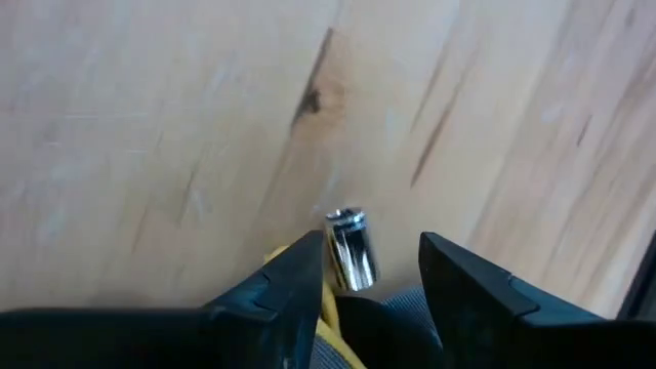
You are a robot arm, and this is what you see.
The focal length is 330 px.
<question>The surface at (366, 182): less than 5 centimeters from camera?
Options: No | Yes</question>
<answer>No</answer>
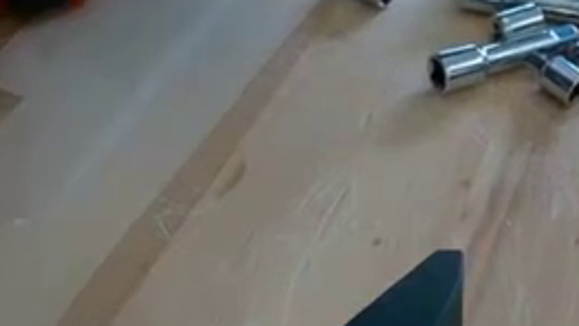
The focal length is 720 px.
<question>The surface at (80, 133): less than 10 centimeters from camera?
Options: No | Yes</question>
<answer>No</answer>
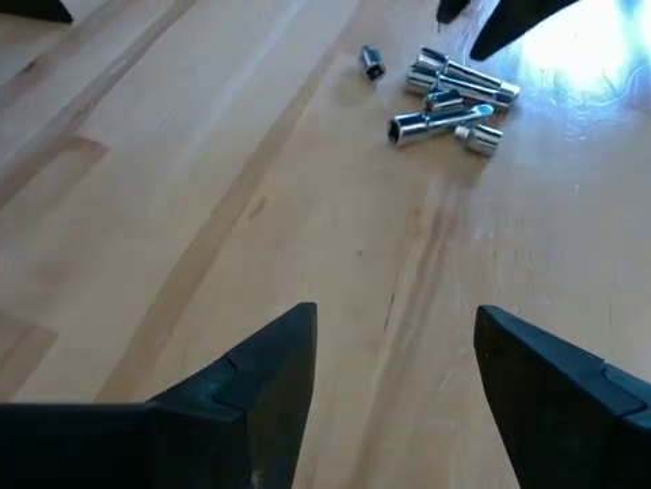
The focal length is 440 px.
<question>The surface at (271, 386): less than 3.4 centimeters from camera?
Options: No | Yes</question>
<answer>No</answer>
